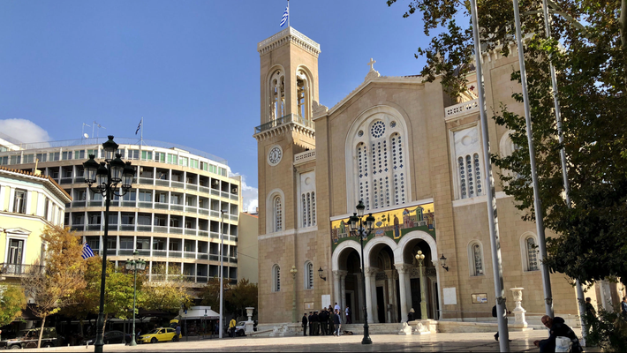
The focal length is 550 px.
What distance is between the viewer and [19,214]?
36.7 metres

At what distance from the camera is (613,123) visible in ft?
47.9

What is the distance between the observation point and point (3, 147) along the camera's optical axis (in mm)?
63719

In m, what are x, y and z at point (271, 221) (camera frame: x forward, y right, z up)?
(42.66, -3.26, -3.47)

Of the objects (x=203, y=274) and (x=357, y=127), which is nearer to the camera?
(x=357, y=127)

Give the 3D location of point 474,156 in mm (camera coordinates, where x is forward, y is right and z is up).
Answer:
(31578, 9279, 1144)

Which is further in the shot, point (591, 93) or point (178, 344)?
point (178, 344)

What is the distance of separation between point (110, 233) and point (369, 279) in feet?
106

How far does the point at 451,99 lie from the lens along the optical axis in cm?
3391

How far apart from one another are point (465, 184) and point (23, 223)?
29.0 meters

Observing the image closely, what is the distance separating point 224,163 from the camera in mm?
67938

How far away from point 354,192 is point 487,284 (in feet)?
36.0

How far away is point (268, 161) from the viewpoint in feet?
143

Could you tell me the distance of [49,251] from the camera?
3584 cm

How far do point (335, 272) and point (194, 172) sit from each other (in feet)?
101

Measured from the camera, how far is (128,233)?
186 ft

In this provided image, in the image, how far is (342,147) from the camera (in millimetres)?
38281

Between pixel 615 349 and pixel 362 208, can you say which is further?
pixel 362 208

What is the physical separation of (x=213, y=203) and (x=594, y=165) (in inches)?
2072

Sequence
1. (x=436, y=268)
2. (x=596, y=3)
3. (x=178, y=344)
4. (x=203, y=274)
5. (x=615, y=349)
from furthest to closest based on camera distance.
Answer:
(x=203, y=274) > (x=436, y=268) > (x=178, y=344) > (x=596, y=3) > (x=615, y=349)

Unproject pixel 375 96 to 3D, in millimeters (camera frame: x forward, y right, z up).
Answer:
(37250, 4228, 5428)

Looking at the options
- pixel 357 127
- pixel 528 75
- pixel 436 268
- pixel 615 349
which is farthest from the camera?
pixel 357 127

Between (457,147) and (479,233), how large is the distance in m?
5.33
